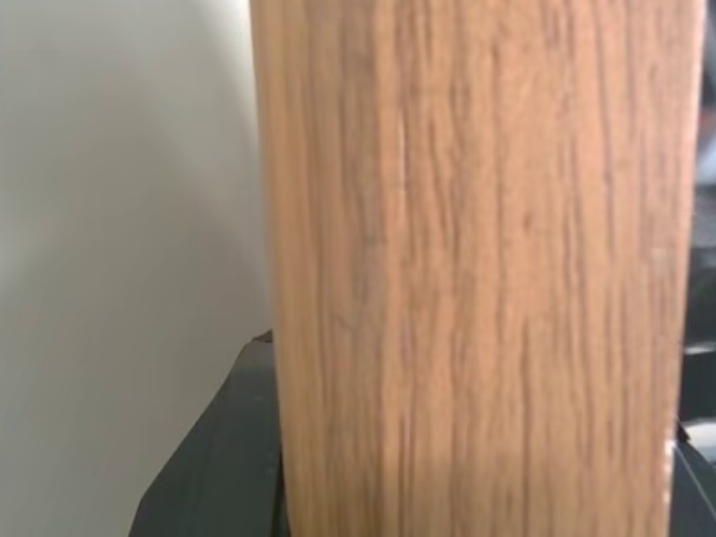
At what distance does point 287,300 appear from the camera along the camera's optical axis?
5.7 cm

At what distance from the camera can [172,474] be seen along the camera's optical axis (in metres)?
0.066

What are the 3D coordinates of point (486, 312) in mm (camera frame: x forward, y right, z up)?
(54, 10, -3)

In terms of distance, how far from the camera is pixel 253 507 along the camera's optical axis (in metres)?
0.062

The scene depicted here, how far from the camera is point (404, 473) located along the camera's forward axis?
2.12 inches

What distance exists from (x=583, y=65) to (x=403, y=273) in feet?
0.066

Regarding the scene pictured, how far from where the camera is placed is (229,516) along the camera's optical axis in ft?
0.200

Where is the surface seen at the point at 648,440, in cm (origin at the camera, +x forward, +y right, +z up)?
(5.6, 2.3, -1.4)

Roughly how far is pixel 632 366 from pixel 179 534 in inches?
1.57

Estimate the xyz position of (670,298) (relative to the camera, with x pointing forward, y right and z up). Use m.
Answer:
(0.055, 0.024, -0.002)

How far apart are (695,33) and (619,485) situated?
3.5 cm

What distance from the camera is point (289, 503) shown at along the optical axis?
0.061 metres

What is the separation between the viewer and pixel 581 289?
2.14 inches

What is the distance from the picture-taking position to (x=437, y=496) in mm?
54

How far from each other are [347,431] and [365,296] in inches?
0.42

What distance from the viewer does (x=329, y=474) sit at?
0.184 feet
